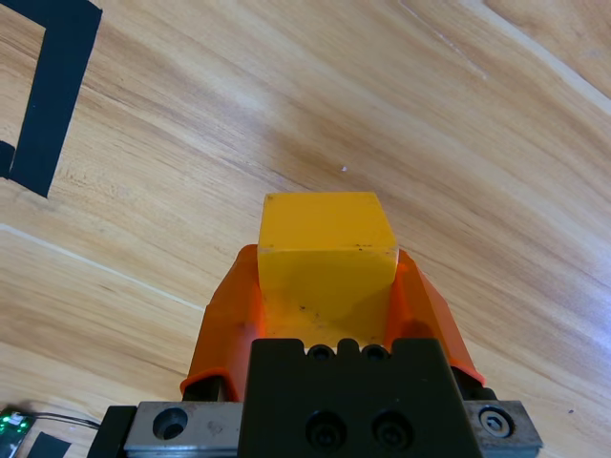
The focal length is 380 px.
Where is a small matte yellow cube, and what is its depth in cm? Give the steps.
Location: (327, 243)
Edges: (259, 269), (395, 269)
Size in pixels = 395 - 259 = 136 px
Actual size: about 4.1 cm
Depth = focal length * actual size / size in pixels = 380 * 4.1 / 136 = 11.5 cm
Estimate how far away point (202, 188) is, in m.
0.202
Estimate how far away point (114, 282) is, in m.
0.229
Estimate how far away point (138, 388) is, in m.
0.271
